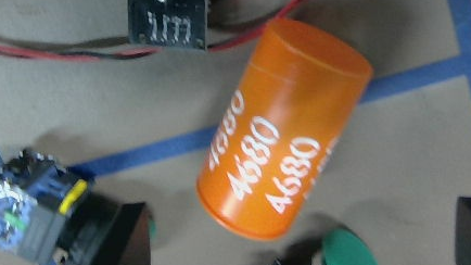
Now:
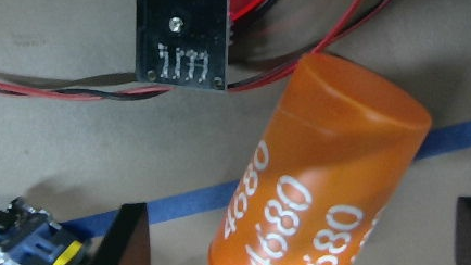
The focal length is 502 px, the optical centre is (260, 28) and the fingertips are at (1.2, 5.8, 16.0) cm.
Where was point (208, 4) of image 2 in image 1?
out of view
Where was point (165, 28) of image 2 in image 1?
out of view
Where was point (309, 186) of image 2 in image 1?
[276, 124]
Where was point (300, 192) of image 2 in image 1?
[269, 130]
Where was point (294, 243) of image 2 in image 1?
[266, 170]
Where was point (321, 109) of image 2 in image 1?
[284, 63]
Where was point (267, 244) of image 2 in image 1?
[245, 172]
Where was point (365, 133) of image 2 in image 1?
[320, 81]
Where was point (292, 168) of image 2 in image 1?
[262, 111]
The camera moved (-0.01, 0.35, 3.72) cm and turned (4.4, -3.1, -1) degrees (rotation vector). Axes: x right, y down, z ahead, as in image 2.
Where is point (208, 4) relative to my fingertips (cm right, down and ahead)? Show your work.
In image 1: out of view, so can't triangulate
Estimated depth ≈ 17.6 cm
Right of the camera = (x - centre x) * depth / focal length = (208 - 260) * 17.6 / 502 = -1.8 cm
Down from the camera = (y - centre y) * depth / focal length = (4 - 28) * 17.6 / 502 = -0.8 cm
Offset = (right, down, depth) - fingertips = (-1.8, -0.8, 17.6) - (1.2, 5.8, 16.0) = (-3.0, -6.6, 1.6) cm
Would the fingertips close on that exact spot? no
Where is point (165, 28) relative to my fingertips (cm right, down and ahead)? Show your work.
In image 1: out of view, so can't triangulate
Estimated depth ≈ 18.0 cm
Right of the camera = (x - centre x) * depth / focal length = (165 - 260) * 18.0 / 502 = -3.4 cm
Down from the camera = (y - centre y) * depth / focal length = (28 - 28) * 18.0 / 502 = 0.0 cm
Offset = (right, down, depth) - fingertips = (-3.4, 0.0, 18.0) - (1.2, 5.8, 16.0) = (-4.6, -5.8, 2.0) cm
Would the fingertips close on that exact spot? no
